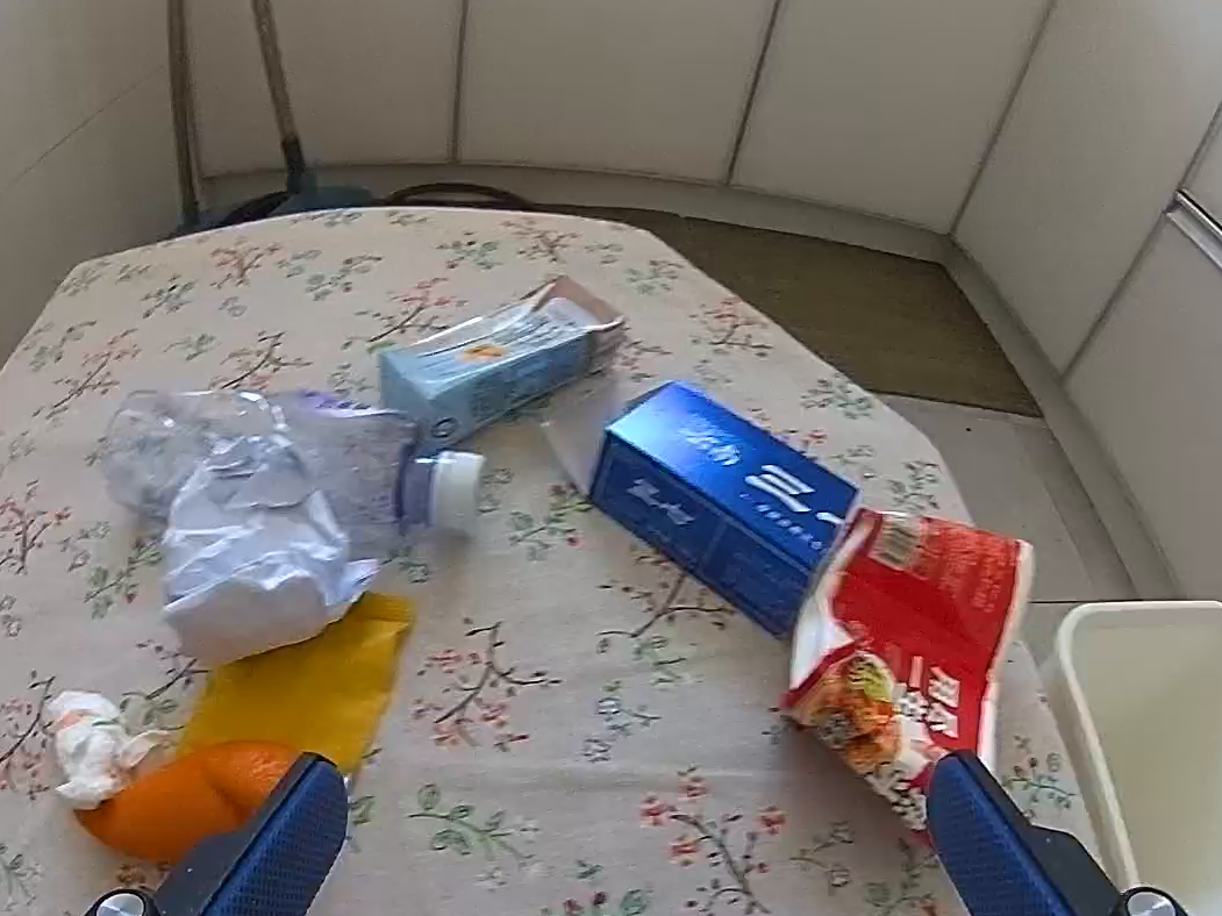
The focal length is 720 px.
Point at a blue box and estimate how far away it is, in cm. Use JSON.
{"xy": [688, 478], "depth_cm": 29.0}
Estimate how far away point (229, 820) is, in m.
0.191
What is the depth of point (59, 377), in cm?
31.6
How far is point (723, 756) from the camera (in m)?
0.266
